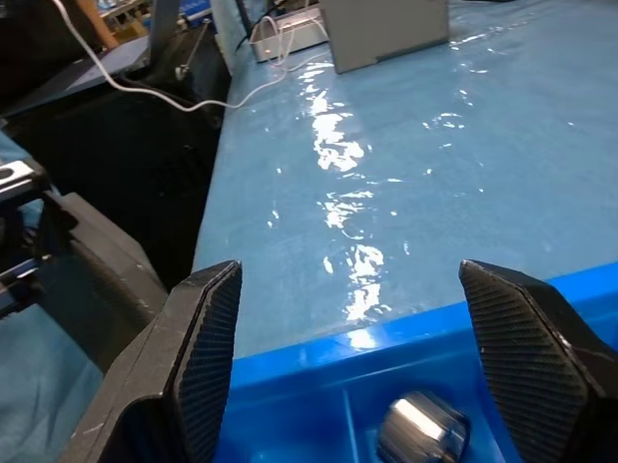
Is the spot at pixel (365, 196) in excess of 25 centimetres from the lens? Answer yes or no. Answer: yes
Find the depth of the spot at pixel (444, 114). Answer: about 43 centimetres
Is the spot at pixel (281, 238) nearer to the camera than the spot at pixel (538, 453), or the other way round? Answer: the spot at pixel (538, 453)
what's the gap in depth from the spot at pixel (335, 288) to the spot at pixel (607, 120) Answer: about 6 centimetres
